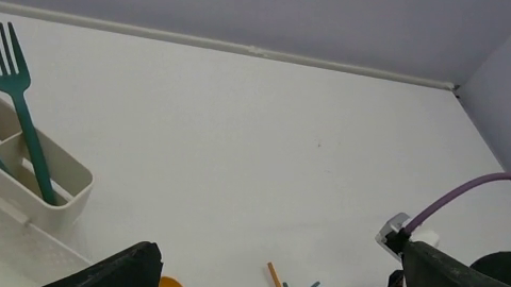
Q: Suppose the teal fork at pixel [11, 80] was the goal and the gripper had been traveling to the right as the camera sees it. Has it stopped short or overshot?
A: overshot
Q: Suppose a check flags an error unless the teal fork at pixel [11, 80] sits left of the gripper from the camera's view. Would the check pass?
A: yes
